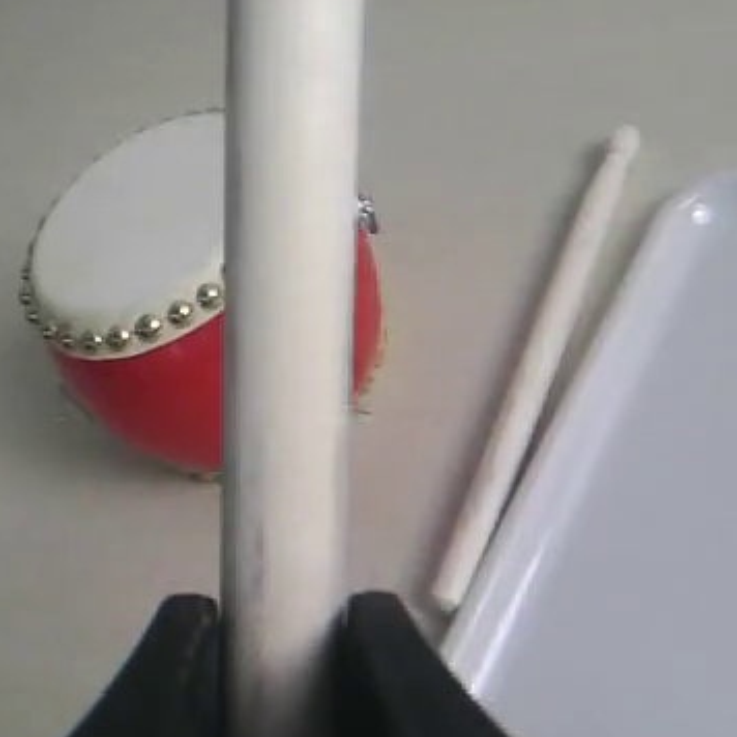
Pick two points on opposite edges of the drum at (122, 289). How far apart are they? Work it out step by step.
True span ≈ 11.4 cm
Opposite edges: (122, 143), (122, 437)
Span in pixels = 437 − 143 = 294 px
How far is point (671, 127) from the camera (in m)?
0.428
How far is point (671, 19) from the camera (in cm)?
46.7
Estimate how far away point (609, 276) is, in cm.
39.4
